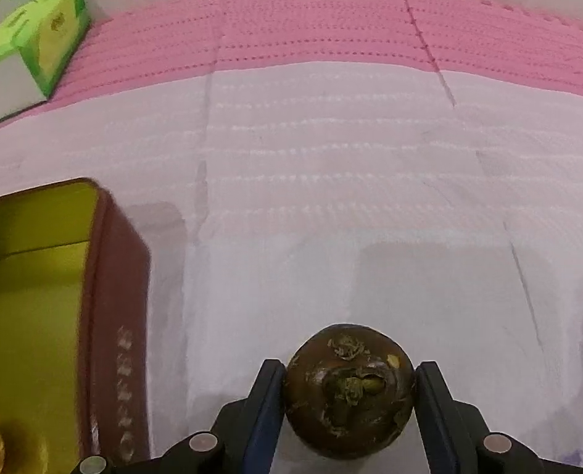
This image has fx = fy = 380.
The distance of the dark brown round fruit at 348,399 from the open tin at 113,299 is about 0.091 m.
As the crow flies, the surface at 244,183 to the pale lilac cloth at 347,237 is 0.059 m.
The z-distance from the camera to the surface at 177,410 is 0.137 m.
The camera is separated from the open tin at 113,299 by 0.129 m.
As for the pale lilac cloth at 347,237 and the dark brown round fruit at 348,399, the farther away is the pale lilac cloth.
